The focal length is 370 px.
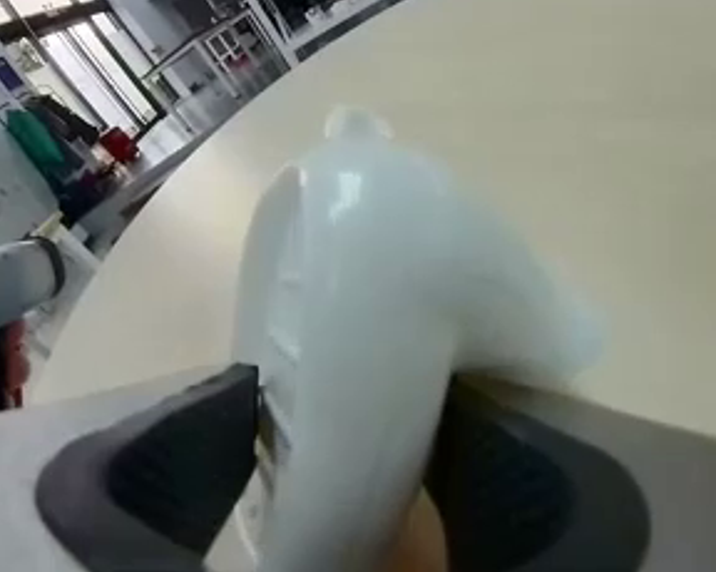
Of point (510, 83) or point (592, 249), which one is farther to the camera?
point (510, 83)

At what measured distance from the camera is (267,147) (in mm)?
410

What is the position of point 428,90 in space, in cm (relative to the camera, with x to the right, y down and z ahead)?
(6.7, -17.3, 30.3)

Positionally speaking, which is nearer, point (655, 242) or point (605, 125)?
point (655, 242)

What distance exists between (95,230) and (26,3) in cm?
385.4

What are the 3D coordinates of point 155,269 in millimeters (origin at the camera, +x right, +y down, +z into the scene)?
(-200, -9, 346)

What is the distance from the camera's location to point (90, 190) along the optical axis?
3613mm

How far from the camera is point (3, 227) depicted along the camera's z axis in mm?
2468

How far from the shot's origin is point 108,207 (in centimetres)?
346.2

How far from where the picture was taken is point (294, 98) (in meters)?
0.488

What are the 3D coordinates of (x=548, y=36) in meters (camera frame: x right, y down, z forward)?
(0.170, -0.204, 0.256)

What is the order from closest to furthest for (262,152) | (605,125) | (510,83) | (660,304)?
(660,304), (605,125), (510,83), (262,152)

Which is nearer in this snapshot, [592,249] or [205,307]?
[592,249]

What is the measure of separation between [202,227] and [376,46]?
1.177 feet

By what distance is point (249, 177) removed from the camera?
37.6 cm

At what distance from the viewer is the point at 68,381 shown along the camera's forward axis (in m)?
0.298

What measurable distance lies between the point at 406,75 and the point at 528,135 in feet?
0.654

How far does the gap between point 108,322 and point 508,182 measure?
364mm

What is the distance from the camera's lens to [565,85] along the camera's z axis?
209mm

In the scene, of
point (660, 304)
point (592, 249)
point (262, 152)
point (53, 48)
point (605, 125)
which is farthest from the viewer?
point (53, 48)

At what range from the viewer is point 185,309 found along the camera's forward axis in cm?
27.4

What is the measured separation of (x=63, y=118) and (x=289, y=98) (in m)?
4.495

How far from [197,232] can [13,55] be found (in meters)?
5.769
